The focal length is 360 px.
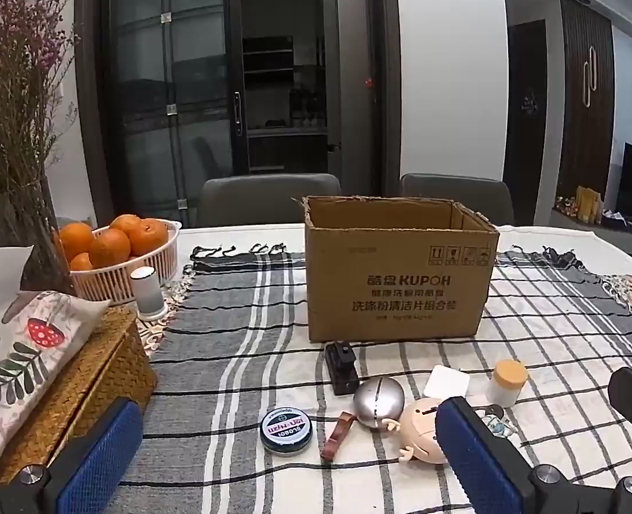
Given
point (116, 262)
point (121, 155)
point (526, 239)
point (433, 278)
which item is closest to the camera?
point (433, 278)

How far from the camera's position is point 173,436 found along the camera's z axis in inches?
11.64

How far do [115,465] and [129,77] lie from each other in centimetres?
190.6

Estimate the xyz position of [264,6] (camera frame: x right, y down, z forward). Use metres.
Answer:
(-0.434, -2.428, 2.785)

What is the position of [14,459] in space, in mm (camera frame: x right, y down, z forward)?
(-212, 136, 151)

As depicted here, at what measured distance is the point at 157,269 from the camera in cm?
55.5

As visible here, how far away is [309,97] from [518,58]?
7.237 feet

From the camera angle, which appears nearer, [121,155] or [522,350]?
[522,350]

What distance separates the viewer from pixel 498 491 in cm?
6.4

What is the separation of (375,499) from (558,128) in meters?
3.219

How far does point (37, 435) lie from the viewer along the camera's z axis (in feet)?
0.578

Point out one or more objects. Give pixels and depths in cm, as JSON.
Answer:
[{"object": "brown strap", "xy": [336, 434], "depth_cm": 28.8}, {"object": "woven tissue box", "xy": [61, 403], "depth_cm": 21.0}, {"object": "round black tin", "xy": [286, 429], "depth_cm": 29.2}, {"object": "open cardboard box", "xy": [400, 275], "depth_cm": 40.0}, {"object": "small white cylinder", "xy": [147, 292], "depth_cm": 47.3}]

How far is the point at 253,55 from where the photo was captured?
299.9cm

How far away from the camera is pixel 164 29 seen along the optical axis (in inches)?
54.28

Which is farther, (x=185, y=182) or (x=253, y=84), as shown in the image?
(x=253, y=84)

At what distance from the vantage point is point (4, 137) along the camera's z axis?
286mm

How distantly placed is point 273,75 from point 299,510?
3.495 m

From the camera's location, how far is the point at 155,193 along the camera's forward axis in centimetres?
173.1
